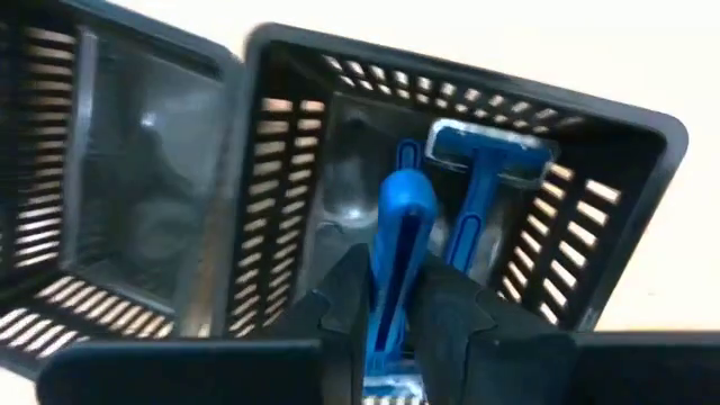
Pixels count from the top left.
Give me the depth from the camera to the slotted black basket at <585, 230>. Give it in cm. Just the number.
10.8

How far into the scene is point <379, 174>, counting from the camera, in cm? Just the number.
15.4

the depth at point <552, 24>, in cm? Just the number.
12.8

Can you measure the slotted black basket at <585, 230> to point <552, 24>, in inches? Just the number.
2.9

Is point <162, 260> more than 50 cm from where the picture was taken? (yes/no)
no

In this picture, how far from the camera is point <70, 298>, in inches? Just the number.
7.3

